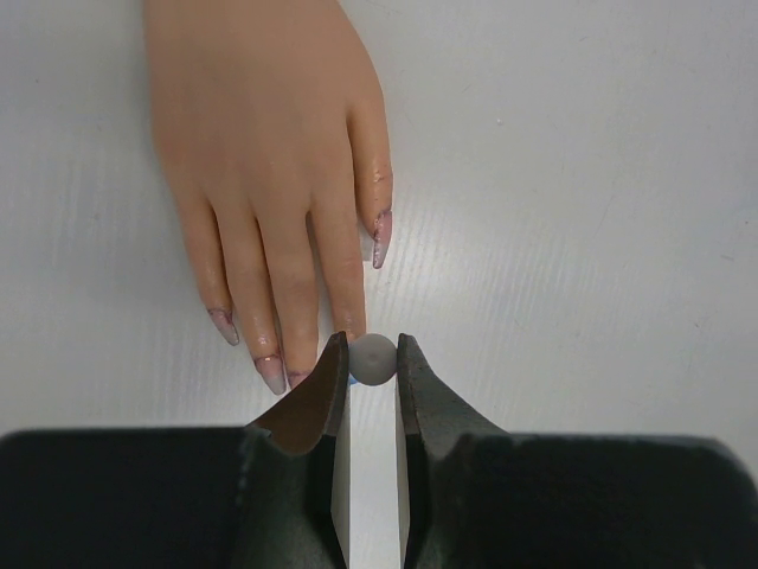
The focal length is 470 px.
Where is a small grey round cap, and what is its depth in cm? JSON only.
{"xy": [372, 352], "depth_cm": 13.6}
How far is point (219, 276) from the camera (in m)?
0.180
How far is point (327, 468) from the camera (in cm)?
6.6
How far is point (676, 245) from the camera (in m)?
0.257
